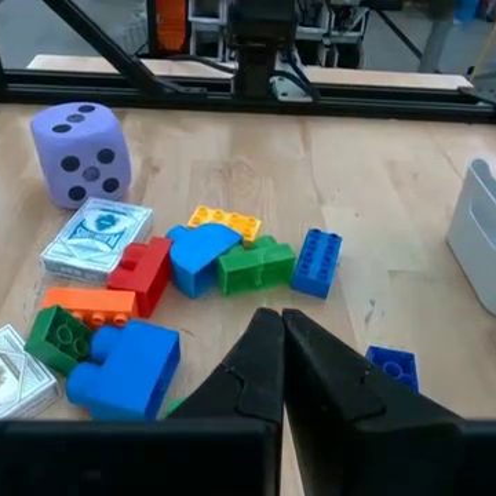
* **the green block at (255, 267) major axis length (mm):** 65
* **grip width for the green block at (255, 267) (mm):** 37
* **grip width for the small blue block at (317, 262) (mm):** 31
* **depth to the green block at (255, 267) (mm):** 367
